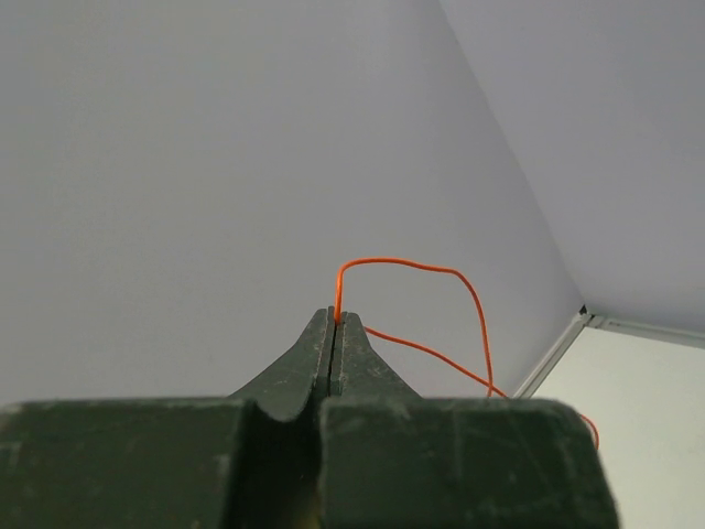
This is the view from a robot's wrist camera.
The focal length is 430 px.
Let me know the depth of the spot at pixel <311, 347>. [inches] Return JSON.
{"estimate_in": 4.2}
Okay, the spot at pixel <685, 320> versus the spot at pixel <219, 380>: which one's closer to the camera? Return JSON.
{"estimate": "spot at pixel <219, 380>"}
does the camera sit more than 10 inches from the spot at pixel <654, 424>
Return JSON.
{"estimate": true}
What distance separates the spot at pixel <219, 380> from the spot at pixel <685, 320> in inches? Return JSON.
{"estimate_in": 33.9}
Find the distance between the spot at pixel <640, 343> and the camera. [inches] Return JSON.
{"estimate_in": 33.1}
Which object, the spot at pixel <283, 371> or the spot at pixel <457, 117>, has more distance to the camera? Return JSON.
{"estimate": "spot at pixel <457, 117>"}
